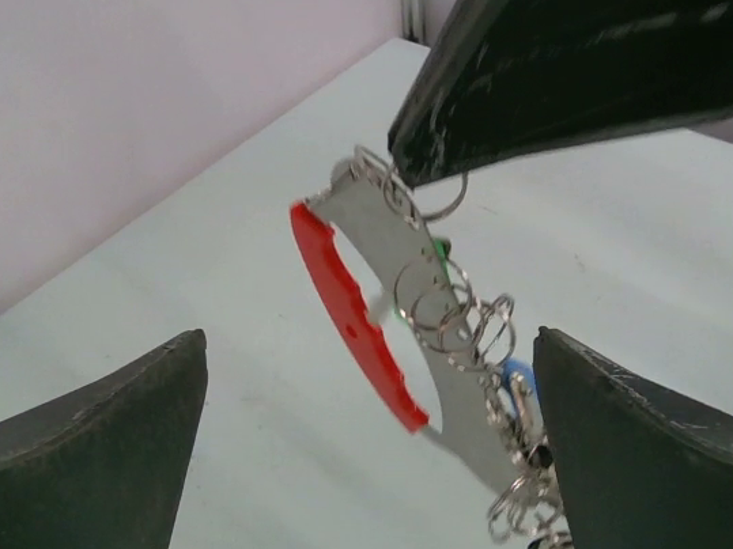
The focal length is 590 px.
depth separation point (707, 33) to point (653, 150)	53 cm
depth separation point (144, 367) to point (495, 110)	2 cm
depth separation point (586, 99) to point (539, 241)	44 cm
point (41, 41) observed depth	51 cm
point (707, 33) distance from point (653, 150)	59 cm
